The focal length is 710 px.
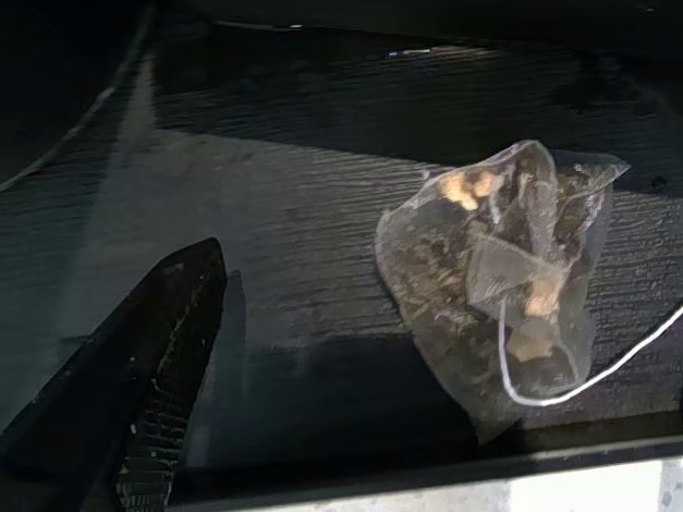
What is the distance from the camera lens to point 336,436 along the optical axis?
0.149 m

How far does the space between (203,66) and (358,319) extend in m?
0.057

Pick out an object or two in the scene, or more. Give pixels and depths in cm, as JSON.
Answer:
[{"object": "tea bag", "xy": [499, 280], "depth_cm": 13.2}]

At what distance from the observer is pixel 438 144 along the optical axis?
0.453 feet

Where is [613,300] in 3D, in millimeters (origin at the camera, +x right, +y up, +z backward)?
(56, -9, -138)

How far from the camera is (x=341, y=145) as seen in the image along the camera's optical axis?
0.141 meters

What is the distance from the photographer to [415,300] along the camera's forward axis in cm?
14.0

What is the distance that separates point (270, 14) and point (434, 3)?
0.033 metres

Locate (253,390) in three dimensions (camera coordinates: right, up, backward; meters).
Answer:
(-0.017, -0.028, -0.148)

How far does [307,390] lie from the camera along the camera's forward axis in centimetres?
14.8

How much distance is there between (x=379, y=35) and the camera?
13.7 cm

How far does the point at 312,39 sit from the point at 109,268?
6.0cm

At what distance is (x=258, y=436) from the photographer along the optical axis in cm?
15.0

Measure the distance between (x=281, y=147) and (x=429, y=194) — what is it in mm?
30

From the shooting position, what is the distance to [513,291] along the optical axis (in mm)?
131
